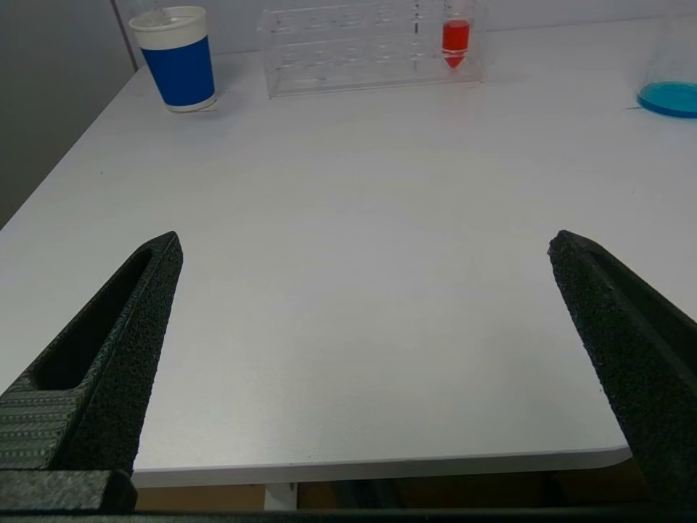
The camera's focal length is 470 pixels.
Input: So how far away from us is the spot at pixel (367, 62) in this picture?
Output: 55 cm.
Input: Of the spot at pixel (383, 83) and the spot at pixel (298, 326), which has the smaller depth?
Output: It looks like the spot at pixel (298, 326) is nearer.
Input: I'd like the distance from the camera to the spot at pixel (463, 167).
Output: Close to 40 cm.
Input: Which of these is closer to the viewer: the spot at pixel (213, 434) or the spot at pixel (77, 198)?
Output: I'd say the spot at pixel (213, 434).
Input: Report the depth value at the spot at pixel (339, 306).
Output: The depth is 29 cm.
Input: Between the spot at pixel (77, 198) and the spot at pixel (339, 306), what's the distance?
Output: Best guess: 27 cm.
